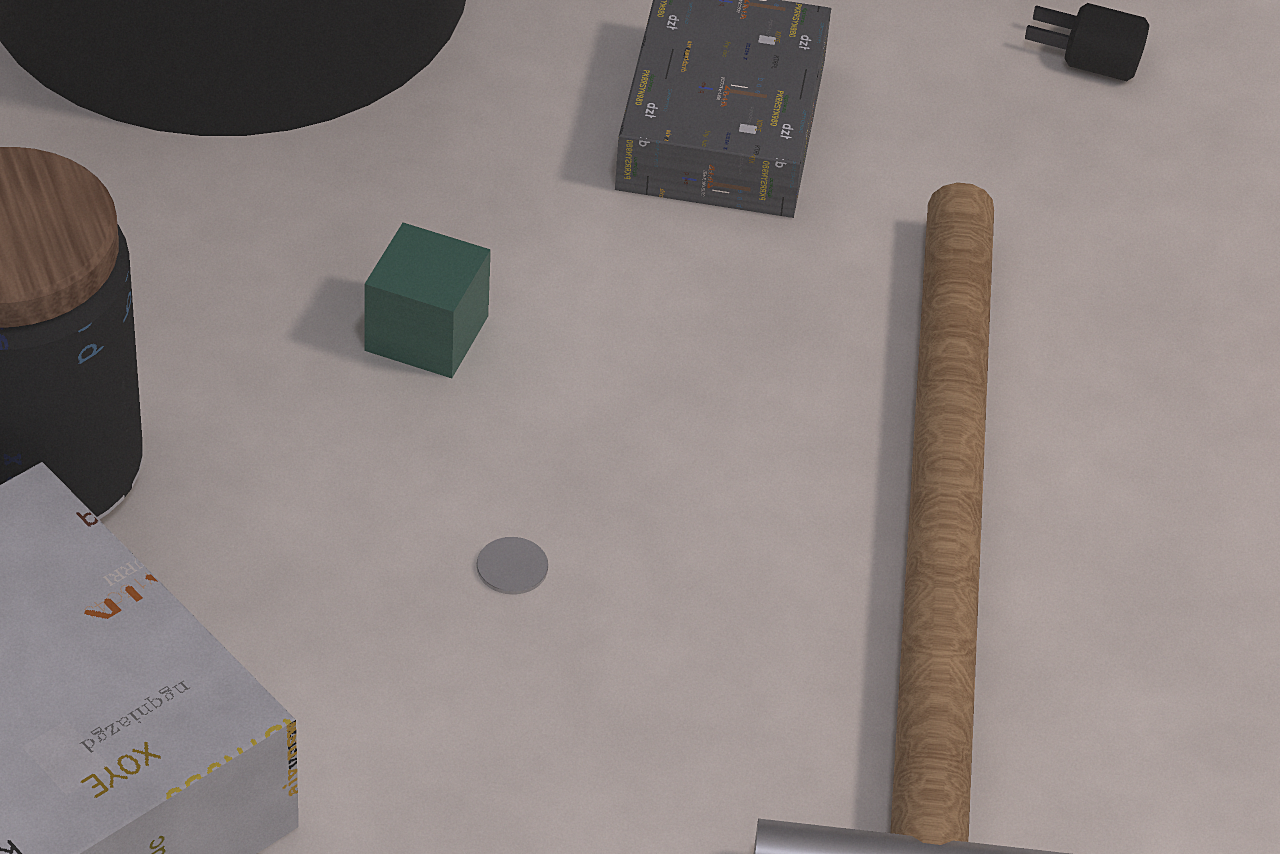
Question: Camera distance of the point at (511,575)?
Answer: 1.20 m, roughly.

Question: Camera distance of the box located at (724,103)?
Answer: 1.33 m, roughly.

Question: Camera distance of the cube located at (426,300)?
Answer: 1.24 m, roughly.

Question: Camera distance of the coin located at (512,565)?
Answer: 1.20 m, roughly.

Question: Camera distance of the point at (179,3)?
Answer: 1.29 m, roughly.

